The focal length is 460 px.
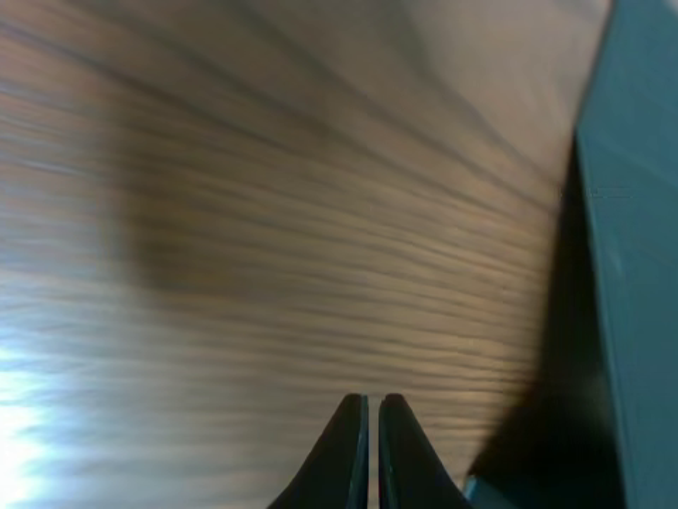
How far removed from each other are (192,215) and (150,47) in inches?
1.86

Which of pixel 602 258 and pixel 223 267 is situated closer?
pixel 223 267

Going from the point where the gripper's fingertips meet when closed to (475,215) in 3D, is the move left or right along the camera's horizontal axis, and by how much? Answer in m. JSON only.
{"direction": "right", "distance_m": 0.050}

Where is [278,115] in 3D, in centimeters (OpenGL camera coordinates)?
(-1.9, 4.4, -14.5)

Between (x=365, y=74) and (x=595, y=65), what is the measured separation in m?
0.119

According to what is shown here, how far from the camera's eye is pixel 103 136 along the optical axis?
127 mm

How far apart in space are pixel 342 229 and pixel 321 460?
103 mm

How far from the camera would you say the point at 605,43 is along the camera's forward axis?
20.0cm

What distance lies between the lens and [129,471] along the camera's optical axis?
0.146 meters

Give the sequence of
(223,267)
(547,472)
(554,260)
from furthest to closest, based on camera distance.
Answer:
1. (547,472)
2. (554,260)
3. (223,267)

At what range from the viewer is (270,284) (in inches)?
6.06

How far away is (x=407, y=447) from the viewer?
6.8cm

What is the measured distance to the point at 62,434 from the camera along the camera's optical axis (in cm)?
13.6

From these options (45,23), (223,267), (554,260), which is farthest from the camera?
(554,260)

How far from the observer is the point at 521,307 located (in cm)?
20.6

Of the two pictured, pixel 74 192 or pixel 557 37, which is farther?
pixel 557 37

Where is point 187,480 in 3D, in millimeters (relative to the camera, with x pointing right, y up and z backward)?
(-50, -74, -154)

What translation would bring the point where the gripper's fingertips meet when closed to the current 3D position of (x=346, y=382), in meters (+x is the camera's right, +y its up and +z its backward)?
(-0.003, -0.014, -0.078)

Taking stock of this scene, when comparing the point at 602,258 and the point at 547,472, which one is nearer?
the point at 602,258

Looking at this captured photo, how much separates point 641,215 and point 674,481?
116 mm

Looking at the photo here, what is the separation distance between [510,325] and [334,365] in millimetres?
88

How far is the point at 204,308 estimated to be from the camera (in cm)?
14.6

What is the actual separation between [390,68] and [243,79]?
2.03 inches

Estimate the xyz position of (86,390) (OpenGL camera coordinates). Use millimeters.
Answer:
(-72, -39, -137)

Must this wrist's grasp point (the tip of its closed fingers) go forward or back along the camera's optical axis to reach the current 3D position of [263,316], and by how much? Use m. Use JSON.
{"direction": "forward", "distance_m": 0.060}

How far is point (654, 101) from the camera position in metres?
0.219

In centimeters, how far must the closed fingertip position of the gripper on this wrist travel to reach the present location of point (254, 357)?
7.0
